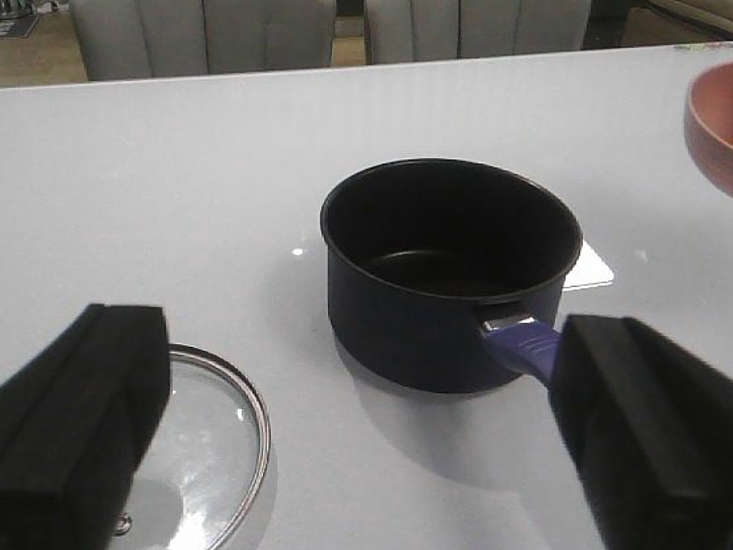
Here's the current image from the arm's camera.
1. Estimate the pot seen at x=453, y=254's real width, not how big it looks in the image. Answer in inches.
5.8
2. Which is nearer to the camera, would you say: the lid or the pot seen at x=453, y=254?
lid
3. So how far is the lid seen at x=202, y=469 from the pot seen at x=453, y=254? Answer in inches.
9.8
